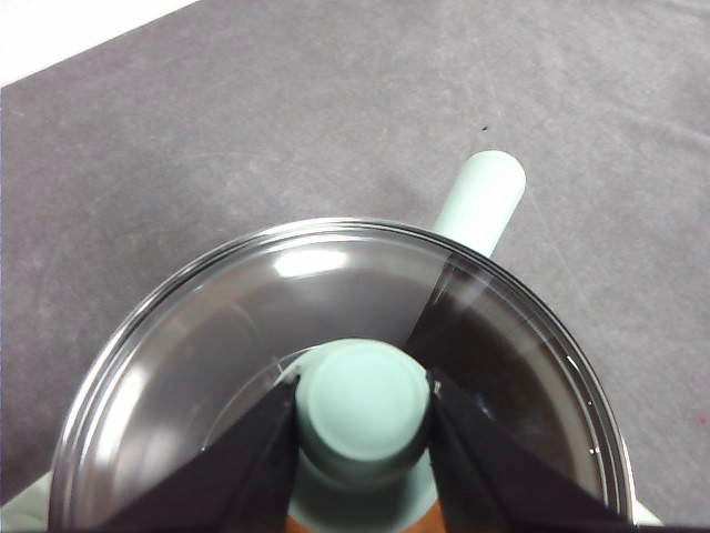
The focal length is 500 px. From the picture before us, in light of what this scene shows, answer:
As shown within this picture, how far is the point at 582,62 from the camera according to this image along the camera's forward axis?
1.575 feet

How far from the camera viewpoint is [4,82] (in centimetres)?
40.4

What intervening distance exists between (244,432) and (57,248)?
0.301m

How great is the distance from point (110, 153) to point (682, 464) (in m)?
0.430

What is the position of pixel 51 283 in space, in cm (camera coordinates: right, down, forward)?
(-19.6, 1.1, 31.8)

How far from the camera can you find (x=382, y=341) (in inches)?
7.17

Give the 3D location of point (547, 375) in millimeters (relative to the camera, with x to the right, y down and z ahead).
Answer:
(58, 34, 160)

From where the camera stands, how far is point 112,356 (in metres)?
0.150

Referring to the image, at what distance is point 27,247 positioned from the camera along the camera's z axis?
0.330 meters

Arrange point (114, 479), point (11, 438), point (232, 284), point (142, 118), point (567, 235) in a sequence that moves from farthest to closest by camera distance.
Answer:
point (142, 118), point (567, 235), point (11, 438), point (232, 284), point (114, 479)

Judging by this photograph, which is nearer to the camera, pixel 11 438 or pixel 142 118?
pixel 11 438

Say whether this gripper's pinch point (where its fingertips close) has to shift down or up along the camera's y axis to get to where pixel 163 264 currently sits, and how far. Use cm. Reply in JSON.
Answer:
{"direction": "up", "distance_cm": 3.1}

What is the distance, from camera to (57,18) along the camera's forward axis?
1.315 ft

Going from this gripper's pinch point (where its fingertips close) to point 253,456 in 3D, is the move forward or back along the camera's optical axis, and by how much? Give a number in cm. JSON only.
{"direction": "back", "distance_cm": 3.8}

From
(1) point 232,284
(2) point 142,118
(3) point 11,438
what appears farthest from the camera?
(2) point 142,118

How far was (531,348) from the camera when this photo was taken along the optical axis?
16.3 centimetres

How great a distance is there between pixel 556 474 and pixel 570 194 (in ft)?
1.157

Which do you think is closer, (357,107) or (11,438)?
(11,438)

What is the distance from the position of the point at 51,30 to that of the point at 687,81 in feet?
1.840

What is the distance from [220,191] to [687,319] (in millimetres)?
336

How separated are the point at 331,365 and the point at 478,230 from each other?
0.435 feet

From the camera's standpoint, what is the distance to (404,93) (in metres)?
0.437

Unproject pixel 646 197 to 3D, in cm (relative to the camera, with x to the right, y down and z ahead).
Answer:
(22.2, -5.5, 39.7)

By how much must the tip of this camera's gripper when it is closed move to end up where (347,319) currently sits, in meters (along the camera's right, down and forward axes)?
(-0.007, -0.011, 0.059)

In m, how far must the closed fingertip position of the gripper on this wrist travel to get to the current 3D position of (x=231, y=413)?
0.066

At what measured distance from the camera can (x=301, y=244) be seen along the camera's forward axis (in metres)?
0.178

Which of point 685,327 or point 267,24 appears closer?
point 685,327
